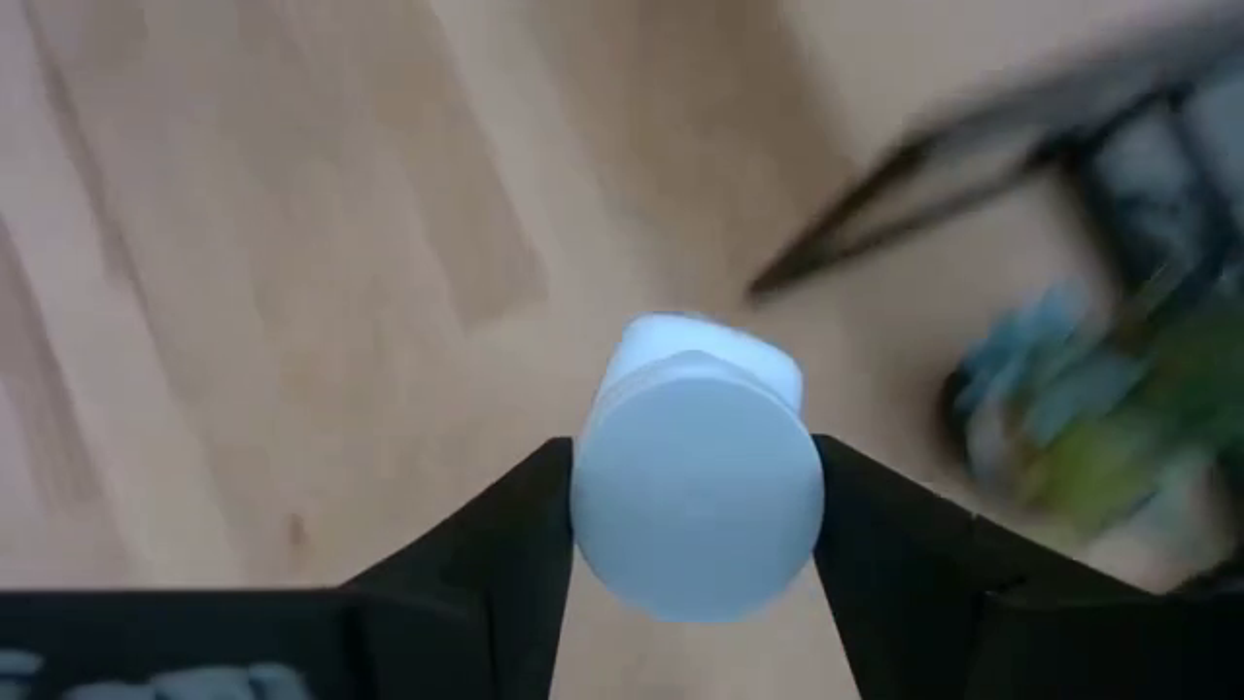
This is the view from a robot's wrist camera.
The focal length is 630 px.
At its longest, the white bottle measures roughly 5.2 centimetres.
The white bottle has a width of 3.6 centimetres.
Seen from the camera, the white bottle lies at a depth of 9.1 centimetres.
